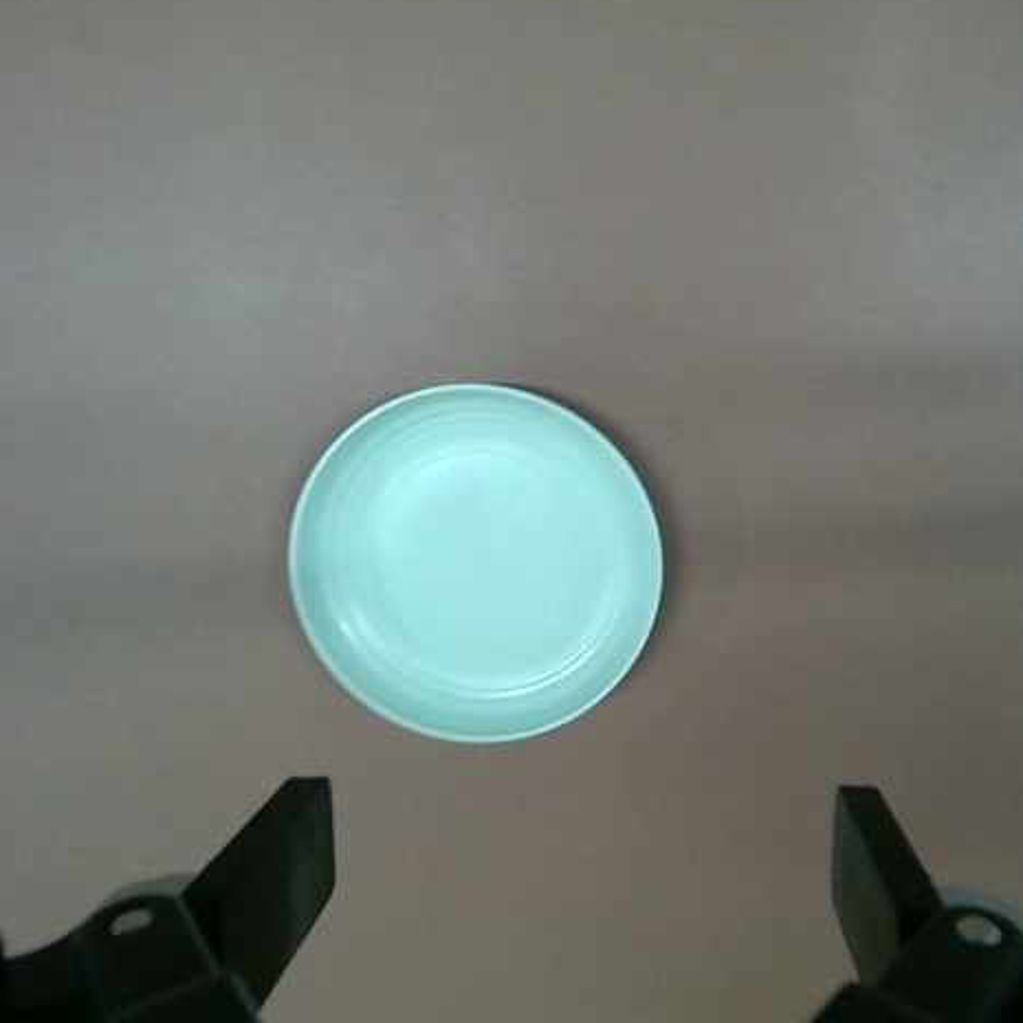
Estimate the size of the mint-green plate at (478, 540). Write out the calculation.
Physical size ≈ 20.0 cm
Edges: (289, 563), (661, 563)
Apparent size = 661 - 289 = 372 px
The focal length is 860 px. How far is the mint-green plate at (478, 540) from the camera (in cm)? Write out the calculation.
Depth = focal length × physical size / apparent size = 860 × 20.0 / 372 = 46.2 cm
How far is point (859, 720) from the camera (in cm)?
51.2
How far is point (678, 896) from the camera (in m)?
0.533
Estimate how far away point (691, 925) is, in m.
0.538
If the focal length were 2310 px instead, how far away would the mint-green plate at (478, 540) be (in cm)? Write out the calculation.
Depth = focal length × physical size / apparent size = 2310 × 20.0 / 372 = 124.2 cm
